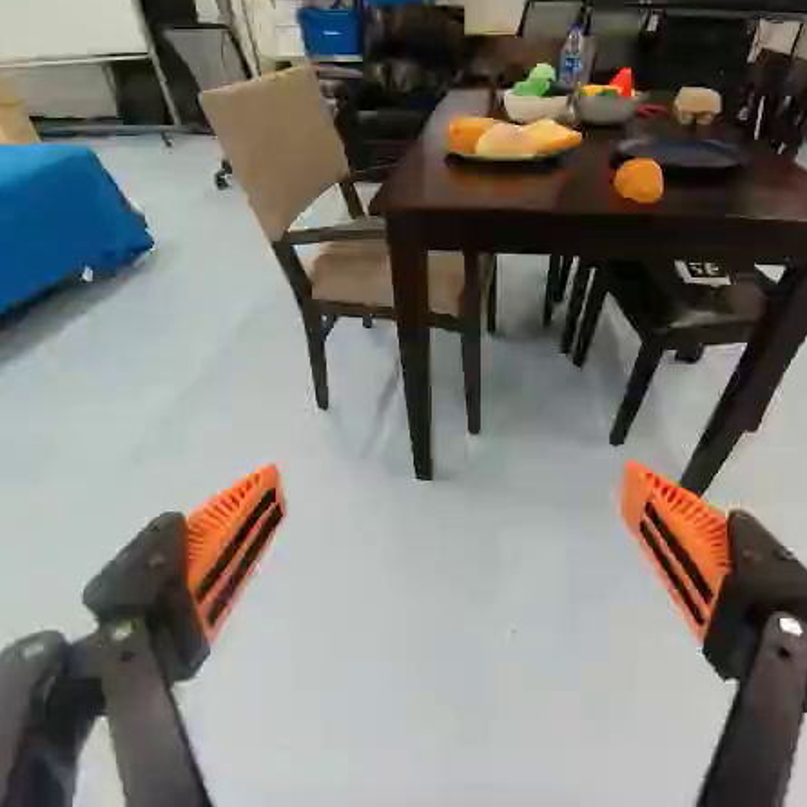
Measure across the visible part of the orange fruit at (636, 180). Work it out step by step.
Physical size: about 7.5 cm
Opposite edges: (612, 180), (662, 180)
Apparent size = 662 - 612 = 50 px
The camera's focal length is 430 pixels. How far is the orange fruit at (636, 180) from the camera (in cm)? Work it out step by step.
Distance from the camera = focal length * physical size / apparent size = 430 * 7.5 / 50 = 64.5 cm
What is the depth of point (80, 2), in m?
3.39
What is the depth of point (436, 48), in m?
2.92
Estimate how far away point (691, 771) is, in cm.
71.8
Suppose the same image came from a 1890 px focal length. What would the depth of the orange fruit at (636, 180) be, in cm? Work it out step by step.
Distance from the camera = focal length * physical size / apparent size = 1890 * 7.5 / 50 = 283.5 cm
